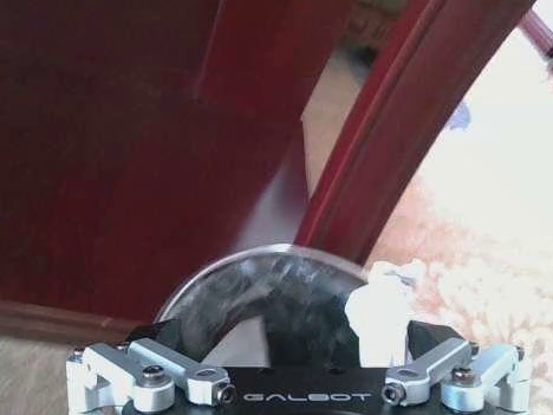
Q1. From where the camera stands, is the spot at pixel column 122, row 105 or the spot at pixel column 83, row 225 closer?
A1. spot at pixel column 83, row 225

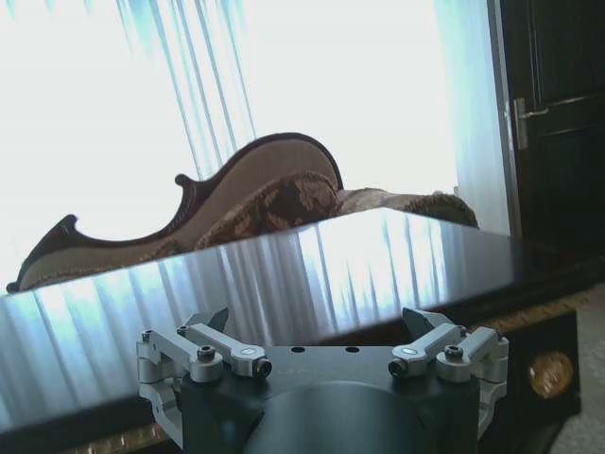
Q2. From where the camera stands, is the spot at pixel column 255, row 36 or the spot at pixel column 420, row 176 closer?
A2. spot at pixel column 255, row 36

